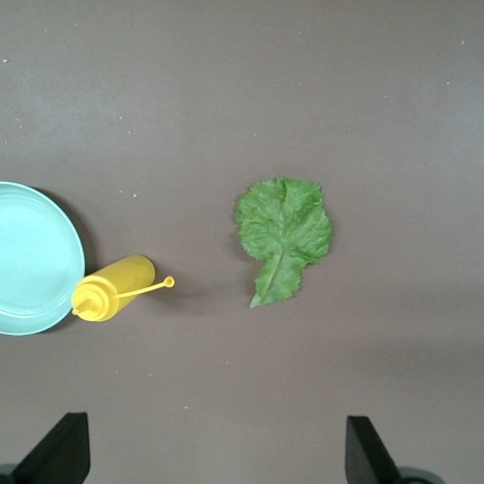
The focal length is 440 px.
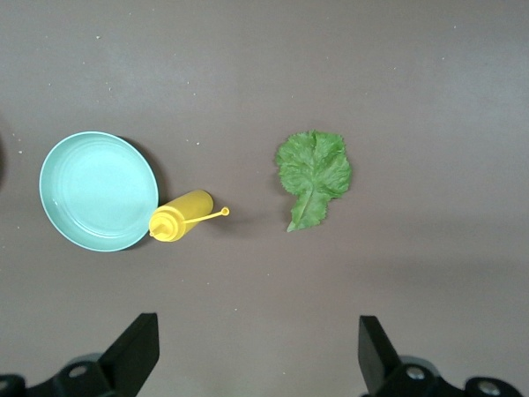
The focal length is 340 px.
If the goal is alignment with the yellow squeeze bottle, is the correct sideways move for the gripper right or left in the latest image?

Left

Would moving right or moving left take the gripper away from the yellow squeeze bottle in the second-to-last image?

Right

